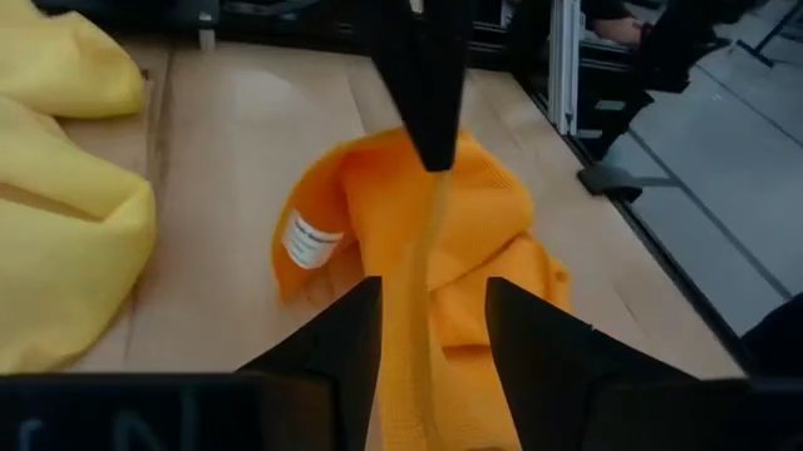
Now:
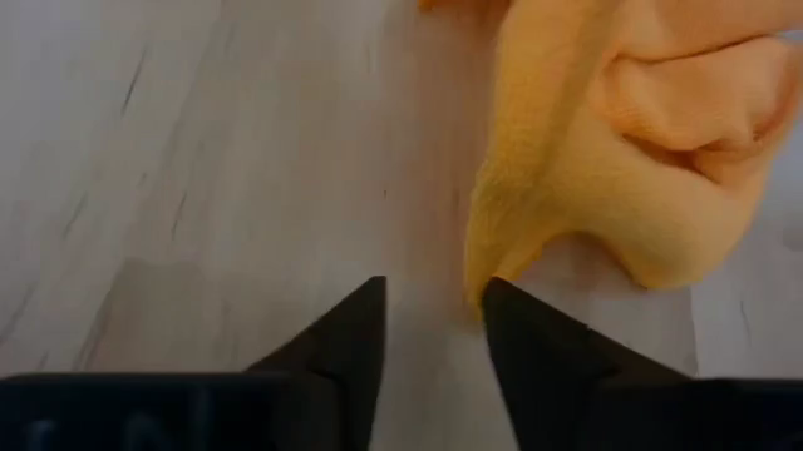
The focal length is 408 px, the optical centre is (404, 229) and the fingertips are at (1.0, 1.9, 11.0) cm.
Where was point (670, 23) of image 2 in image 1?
[456, 255]
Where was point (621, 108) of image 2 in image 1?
[446, 327]
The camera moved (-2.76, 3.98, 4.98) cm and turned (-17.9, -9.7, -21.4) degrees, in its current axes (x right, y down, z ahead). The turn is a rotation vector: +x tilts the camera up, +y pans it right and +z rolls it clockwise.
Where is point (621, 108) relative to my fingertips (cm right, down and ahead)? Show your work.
Match in image 1: (446, 327)
Lens distortion: small
Without the rotation = (446, 327) rotated by (17.9, 9.7, 21.4) degrees = (499, 222)
Disparity in x = 499 - 621 = -122 px
Pixels from centre = 499 - 404 = 95 px
Depth = (focal length * move right - pixels from centre * move ahead) / disparity = (408 * (-2.76) - 95 * 4.98) / (-122) = (-1126.08 - 473.1) / (-122) = -1599.18 / (-122) = 13.1 cm
Right of the camera = (x - centre x) * depth / focal length = (621 - 404) * 13.1 / 408 = 7.0 cm
Down from the camera = (y - centre y) * depth / focal length = (108 - 229) * 13.1 / 408 = -3.9 cm
From the fingertips = (right, down, depth) - fingertips = (7.0, -3.9, 13.1) - (1.0, 1.9, 11.0) = (6.0, -5.8, 2.1) cm
Between the fingers? no
